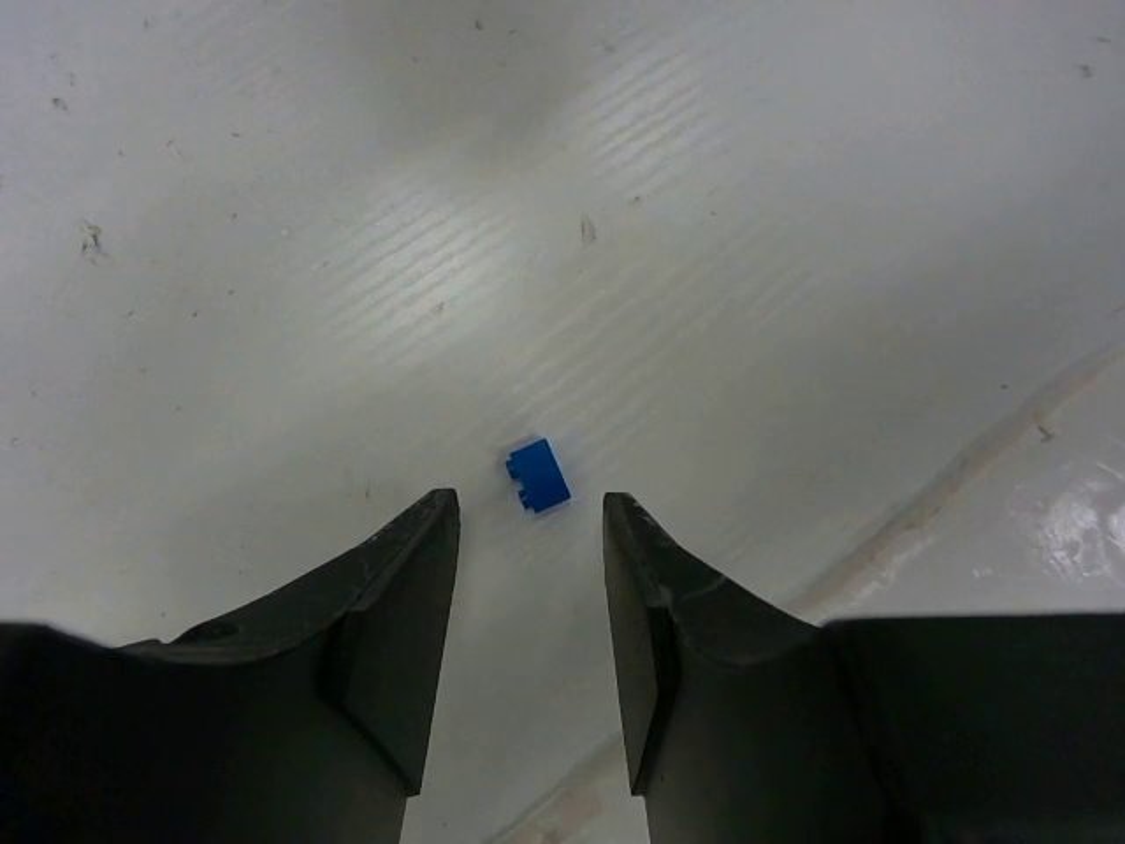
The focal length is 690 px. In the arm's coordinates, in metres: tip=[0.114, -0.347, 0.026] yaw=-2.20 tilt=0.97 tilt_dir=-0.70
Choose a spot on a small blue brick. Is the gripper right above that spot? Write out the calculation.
Small blue brick: pixel (533, 466)
Going straight down, the gripper lands at: (536, 505)
Gap right in the image ≈ 0.000 m
Gap up in the image ≈ 0.009 m
Image right, in the arm's axes = (cos(yaw), sin(yaw)) = (cos(-2.20), sin(-2.20)) = (-0.589, -0.808)
Image up, in the arm's axes = (-sin(yaw), cos(yaw)) = (0.808, -0.589)
Move = gap right × image right + gap up × image up = 0.000 × (-0.589, -0.808) + 0.009 × (0.808, -0.589) = (0.007, -0.005) m
Goal = tip + move = (0.114, -0.347) + (0.007, -0.005) = (0.121, -0.352) m
Length of the move = √(0.007² + (-0.005)²) = 0.009 m
Lined up (within 0.02 m)? 0.009 < 0.02, so yes
